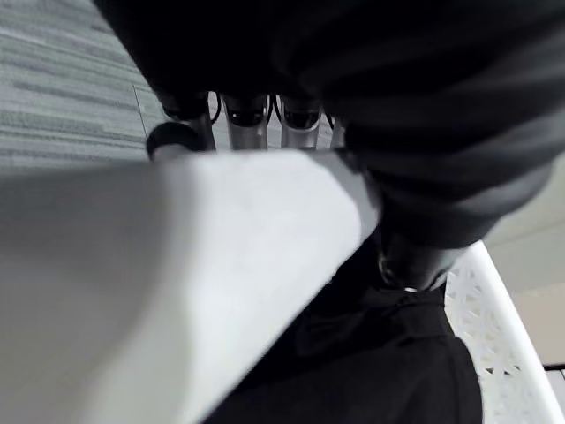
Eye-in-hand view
Estimate depth: point [14, 237]. No need to be exact. Say it as you would aloud.
Five centimetres.
Hey, which is nearer the camera, point [26, 131] or point [222, 263]?
Point [222, 263].
Please tell me the depth of point [274, 180] as seen from the camera. No need to be exact. Say it as you would aloud.
Seven centimetres.
camera distance: point [470, 378] less than point [389, 198]?
No.
